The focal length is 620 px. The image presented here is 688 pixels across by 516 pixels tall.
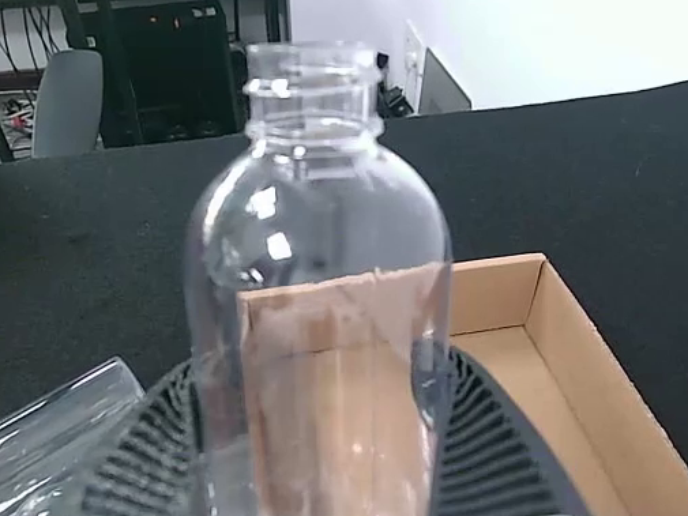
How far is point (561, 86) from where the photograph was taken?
0.81 meters

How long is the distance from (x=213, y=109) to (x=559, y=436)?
5.025 ft

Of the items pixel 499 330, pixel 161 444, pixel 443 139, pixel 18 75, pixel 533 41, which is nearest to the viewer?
pixel 161 444

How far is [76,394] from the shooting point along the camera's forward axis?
0.31m

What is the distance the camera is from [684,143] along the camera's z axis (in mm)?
440

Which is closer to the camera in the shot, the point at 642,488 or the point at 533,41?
the point at 642,488

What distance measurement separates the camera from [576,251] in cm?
37.1

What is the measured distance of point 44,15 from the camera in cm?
151.1

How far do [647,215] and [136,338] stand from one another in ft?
1.04

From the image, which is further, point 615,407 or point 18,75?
point 18,75

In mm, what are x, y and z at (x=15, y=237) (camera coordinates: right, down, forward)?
(-208, -13, 396)

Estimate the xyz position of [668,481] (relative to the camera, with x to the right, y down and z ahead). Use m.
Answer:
(0.122, 0.084, 0.234)

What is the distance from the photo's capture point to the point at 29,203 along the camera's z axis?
16.45 inches

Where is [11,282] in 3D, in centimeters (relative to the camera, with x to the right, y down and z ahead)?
(-19.6, 1.4, 36.8)

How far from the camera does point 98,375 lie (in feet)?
1.05

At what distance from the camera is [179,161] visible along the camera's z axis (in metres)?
0.44

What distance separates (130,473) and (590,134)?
1.427 ft

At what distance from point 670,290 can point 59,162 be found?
41.2 cm

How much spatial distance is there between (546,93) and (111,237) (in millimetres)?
655

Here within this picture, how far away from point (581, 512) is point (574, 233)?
12.65 inches

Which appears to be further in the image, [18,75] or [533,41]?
[18,75]

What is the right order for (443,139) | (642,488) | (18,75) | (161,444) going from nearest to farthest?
(161,444)
(642,488)
(443,139)
(18,75)

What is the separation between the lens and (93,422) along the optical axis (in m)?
0.30
